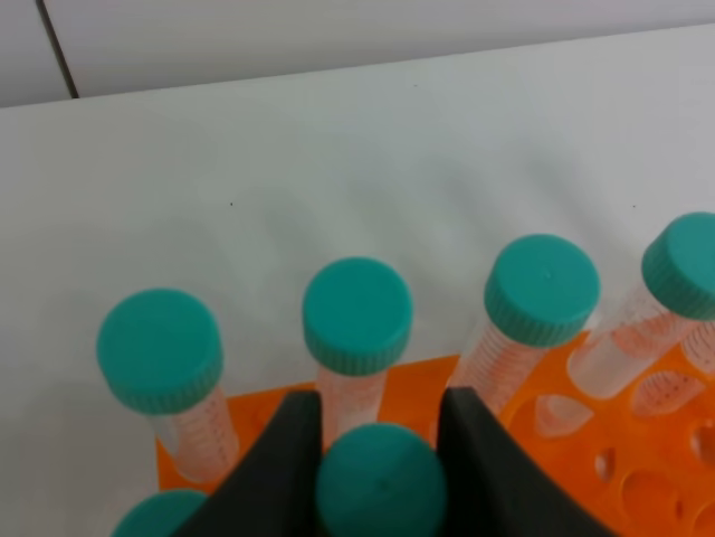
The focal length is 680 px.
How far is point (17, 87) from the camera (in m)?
0.297
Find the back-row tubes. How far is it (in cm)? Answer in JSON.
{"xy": [358, 317], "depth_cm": 11.7}
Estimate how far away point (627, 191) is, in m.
0.294
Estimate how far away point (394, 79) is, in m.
0.317
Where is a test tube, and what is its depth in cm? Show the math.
Location: (380, 484)
Edges: (316, 479), (444, 479)
Apparent size = 444 - 316 = 128 px
True size ~ 1.9 cm
Distance = focal length * true size / apparent size = 680 * 1.9 / 128 = 10.1 cm
